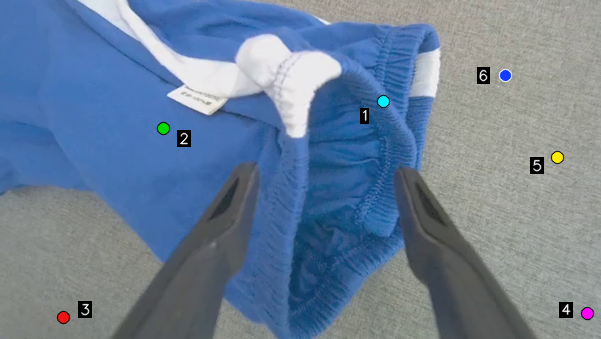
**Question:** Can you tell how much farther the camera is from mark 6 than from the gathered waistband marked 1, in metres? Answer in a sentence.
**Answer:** Along the depth axis, mark 6 lies beyond the gathered waistband marked 1 by 0.044 m.

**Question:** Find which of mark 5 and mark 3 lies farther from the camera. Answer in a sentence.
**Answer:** Of mark 5 and mark 3, the camera is farther from mark 3.

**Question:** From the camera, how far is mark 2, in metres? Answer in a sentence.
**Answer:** From the viewpoint of this photo, mark 2 is 0.159 m away.

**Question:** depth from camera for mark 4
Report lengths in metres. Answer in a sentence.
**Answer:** Measured from the camera, mark 4 is 0.145 m away.

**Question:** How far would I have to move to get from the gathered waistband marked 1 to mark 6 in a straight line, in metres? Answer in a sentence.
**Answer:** The distance from the gathered waistband marked 1 to mark 6 is 0.086 m.

